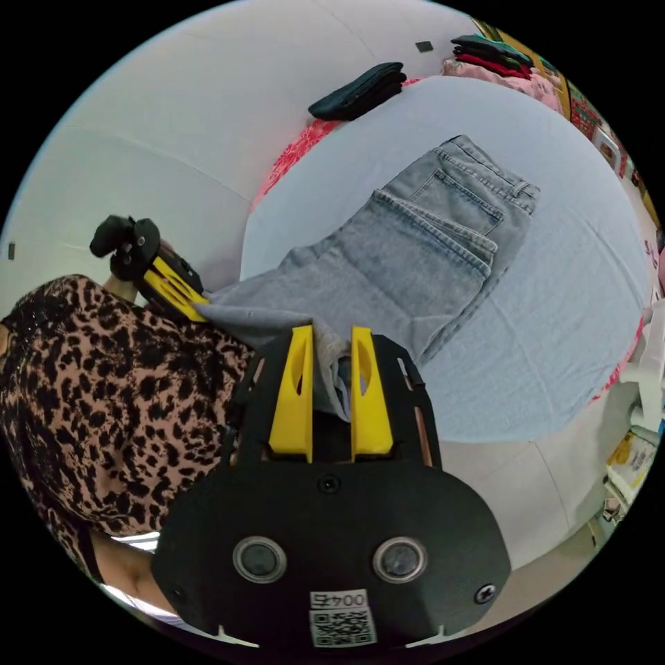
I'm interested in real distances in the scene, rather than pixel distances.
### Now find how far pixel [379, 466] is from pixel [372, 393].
3.3 centimeters

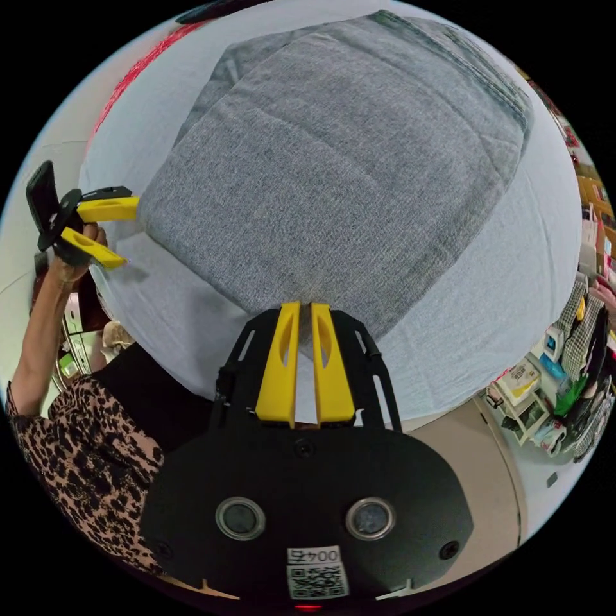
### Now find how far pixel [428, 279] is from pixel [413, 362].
11.8 centimeters

